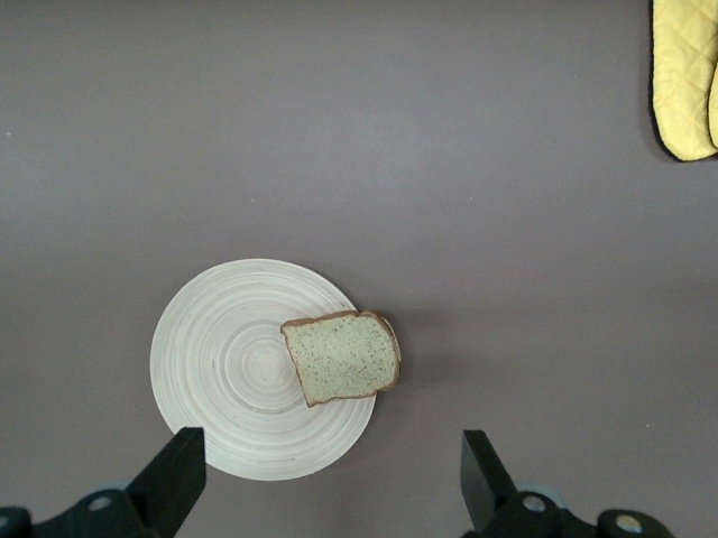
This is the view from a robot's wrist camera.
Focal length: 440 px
Input: Determine the axial distance between the fingertips and the bread at (344, 352).
A. 6.9 inches B. 14.5 inches
Output: B. 14.5 inches
